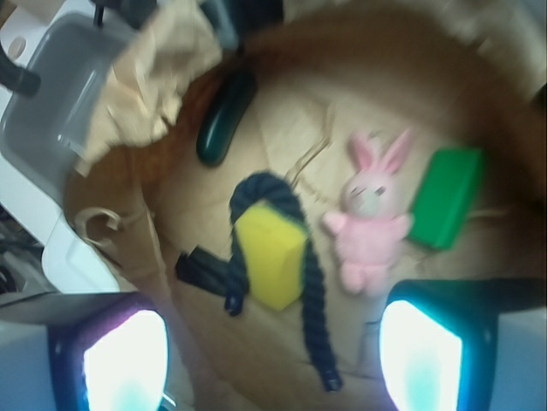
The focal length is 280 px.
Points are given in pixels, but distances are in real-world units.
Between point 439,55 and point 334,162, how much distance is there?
90 millimetres

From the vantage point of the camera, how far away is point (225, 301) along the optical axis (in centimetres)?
19.5

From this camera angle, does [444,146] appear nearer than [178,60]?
No

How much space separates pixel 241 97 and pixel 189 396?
233 mm

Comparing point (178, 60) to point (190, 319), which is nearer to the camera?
point (178, 60)

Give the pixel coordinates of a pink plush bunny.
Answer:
(372, 215)

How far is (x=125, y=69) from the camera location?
5.05 inches

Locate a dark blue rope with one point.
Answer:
[313,283]

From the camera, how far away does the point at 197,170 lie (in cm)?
22.1

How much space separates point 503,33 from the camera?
107mm

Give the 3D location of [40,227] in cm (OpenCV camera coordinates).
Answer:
(-22.6, 1.8, 27.7)

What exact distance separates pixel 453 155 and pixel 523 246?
7.8 cm

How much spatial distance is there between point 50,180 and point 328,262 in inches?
11.28

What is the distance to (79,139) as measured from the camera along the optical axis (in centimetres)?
27.7

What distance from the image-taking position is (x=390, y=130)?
19.6cm

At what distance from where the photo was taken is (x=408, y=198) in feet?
0.624

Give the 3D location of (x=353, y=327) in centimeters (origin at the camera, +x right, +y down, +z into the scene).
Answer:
(6.5, 8.3, 19.5)

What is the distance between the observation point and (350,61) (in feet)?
0.622

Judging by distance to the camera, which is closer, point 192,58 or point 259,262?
point 192,58

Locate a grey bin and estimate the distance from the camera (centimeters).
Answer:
[60,93], 28.3 centimeters

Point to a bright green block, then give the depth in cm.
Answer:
(445, 197), 16.9 cm
